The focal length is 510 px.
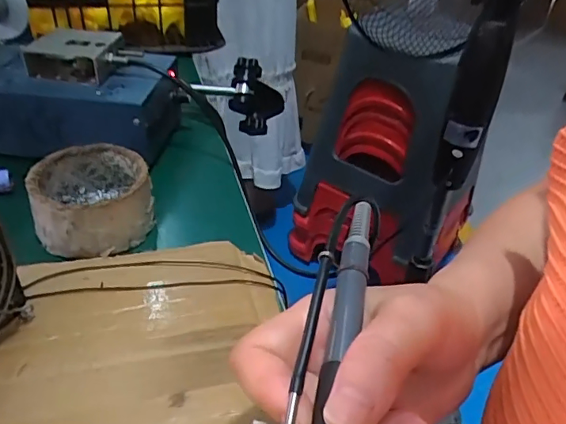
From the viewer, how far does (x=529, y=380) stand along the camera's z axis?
0.731 ft

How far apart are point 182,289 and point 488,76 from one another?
1.588 feet

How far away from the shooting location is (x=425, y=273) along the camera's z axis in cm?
84.2

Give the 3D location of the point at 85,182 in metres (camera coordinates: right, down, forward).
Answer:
(-0.167, -0.025, 0.431)

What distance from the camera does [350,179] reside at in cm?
134.2

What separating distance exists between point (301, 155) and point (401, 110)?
456 mm

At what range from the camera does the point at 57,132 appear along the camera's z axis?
0.464 meters

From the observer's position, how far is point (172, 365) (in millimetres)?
297

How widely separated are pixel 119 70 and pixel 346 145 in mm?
808

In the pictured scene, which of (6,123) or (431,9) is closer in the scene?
(6,123)

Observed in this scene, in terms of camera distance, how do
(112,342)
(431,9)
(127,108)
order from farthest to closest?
(431,9) → (127,108) → (112,342)

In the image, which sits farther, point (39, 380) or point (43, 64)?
point (43, 64)

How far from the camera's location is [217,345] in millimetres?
312

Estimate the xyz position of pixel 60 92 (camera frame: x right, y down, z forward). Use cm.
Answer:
(-19.3, -10.4, 44.2)

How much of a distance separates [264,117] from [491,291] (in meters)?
0.327

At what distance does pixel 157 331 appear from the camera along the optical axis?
1.042 ft

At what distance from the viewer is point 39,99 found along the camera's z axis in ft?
1.442

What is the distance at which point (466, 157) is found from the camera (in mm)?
690

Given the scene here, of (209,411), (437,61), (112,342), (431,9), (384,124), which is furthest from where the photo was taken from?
(384,124)

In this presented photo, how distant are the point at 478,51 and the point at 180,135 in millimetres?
373

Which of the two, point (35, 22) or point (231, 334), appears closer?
point (231, 334)

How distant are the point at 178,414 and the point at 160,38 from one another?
664 millimetres

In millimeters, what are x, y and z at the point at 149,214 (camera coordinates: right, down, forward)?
(-104, 2, 395)
